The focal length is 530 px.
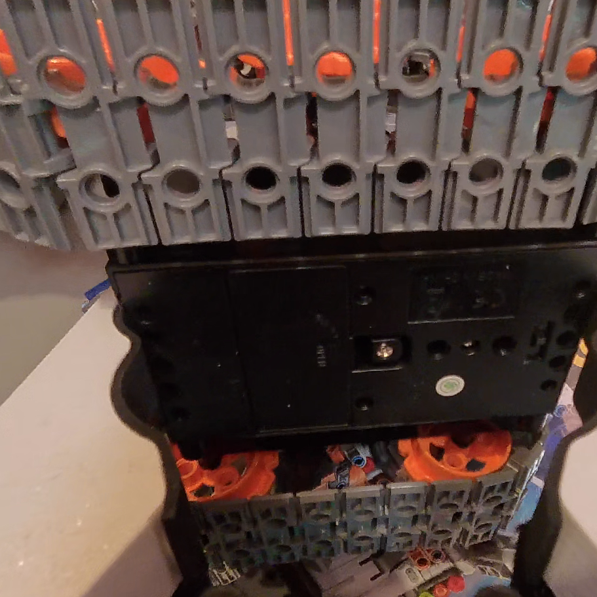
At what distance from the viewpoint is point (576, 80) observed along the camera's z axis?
0.077 m

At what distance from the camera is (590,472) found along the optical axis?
0.069m

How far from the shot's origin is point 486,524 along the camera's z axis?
151mm

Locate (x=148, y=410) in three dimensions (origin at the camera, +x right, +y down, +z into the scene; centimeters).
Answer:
(-2.8, 2.2, 10.6)

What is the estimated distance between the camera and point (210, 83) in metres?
0.080

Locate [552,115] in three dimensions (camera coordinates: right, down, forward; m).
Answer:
(0.040, -0.029, 0.080)

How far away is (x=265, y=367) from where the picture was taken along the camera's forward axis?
0.119m

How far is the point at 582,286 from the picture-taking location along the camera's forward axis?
0.345ft

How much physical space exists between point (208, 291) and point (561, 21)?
0.247 feet

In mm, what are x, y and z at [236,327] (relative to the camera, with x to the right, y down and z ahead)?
(-12, 7, 113)

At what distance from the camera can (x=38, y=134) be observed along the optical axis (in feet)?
0.288

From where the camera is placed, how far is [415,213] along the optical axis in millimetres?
91

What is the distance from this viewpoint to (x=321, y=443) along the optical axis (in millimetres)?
145
